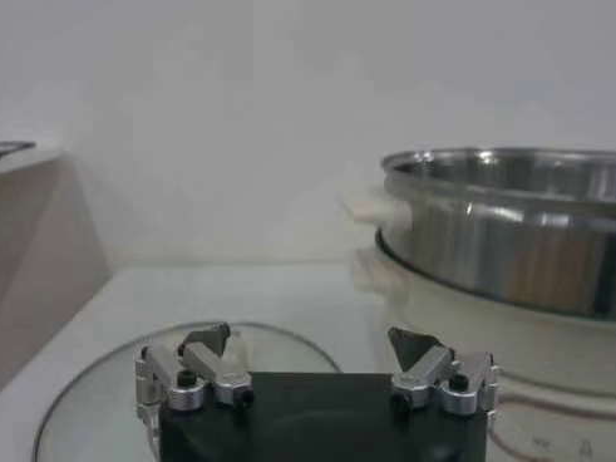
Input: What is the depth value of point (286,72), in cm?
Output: Approximately 63.8 cm
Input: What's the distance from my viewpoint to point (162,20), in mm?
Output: Approximately 610 mm
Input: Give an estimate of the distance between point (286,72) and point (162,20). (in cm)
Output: Approximately 20.0 cm
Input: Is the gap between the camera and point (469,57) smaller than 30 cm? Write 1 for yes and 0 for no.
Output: 0
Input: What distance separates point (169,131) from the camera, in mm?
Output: Approximately 660 mm
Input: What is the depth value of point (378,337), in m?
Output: Approximately 0.519 m
